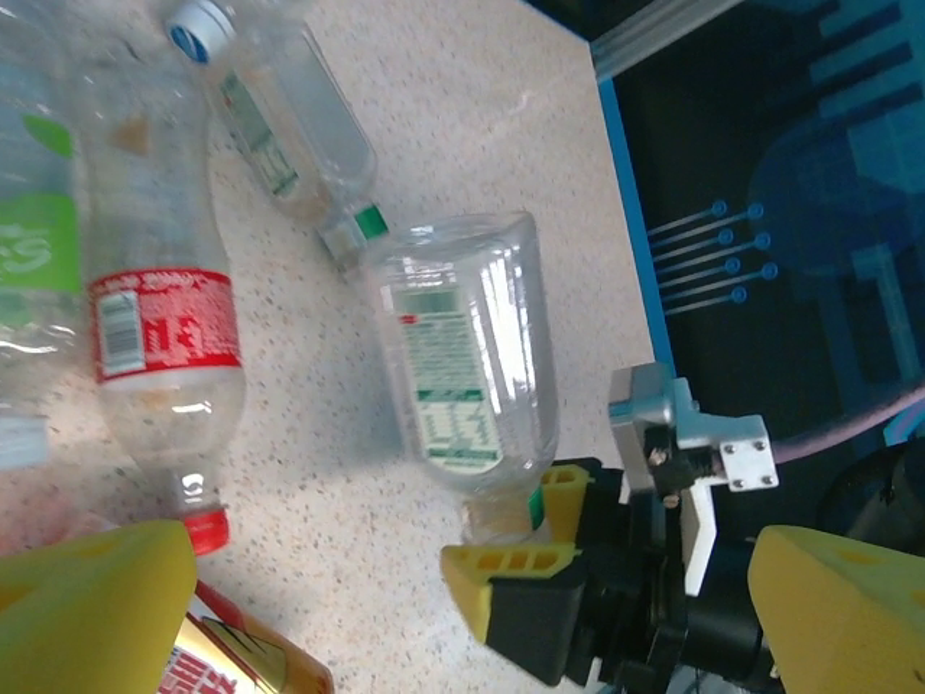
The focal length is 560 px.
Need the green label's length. 7.2cm
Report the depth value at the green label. 20.0cm
